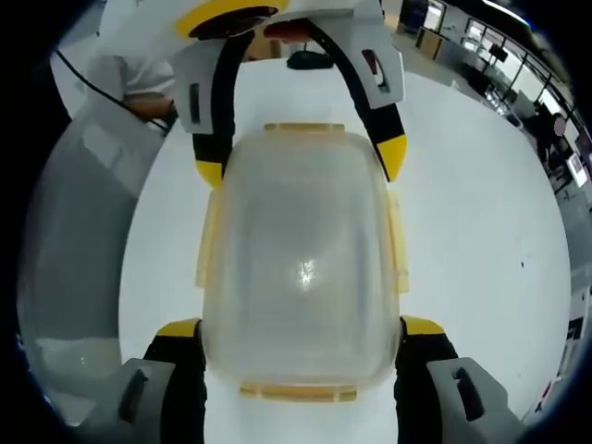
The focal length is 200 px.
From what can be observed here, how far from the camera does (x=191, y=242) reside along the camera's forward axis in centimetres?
18.1

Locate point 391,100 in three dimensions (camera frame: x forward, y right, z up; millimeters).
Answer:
(80, 49, 68)

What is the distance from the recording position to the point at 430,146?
0.224 m

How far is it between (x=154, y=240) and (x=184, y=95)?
0.565ft

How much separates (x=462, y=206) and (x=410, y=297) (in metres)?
0.145

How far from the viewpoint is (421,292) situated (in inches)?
6.17

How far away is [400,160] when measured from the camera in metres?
0.115

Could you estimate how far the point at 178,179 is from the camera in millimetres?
211

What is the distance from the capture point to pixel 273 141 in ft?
0.501

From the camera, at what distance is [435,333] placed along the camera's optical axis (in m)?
0.069

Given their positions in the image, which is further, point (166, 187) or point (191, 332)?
point (166, 187)

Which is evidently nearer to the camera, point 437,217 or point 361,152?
point 361,152

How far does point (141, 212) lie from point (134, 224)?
0.77 inches

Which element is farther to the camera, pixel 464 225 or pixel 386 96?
pixel 464 225

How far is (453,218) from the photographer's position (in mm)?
183

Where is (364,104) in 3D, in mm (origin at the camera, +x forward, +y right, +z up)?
(86, 35, 67)

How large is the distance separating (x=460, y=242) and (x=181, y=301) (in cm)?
31.1
